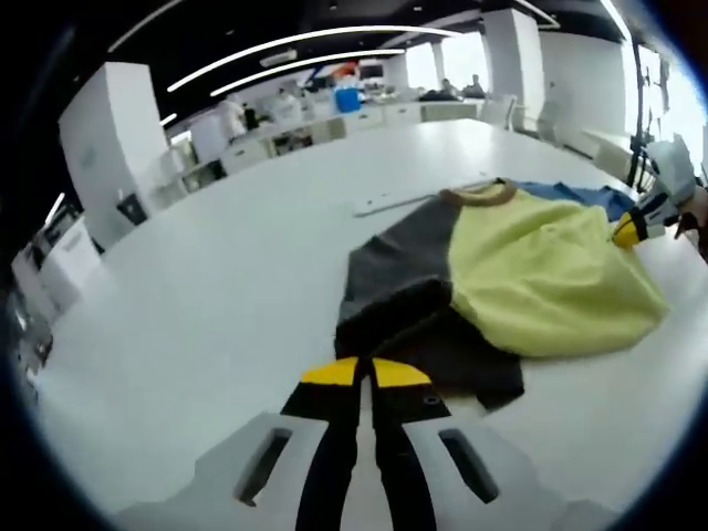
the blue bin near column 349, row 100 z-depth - 1853 mm
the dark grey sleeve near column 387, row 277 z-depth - 212 mm
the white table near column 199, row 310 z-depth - 229 mm
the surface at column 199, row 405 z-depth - 138 mm
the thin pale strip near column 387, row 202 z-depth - 333 mm
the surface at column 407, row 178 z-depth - 394 mm
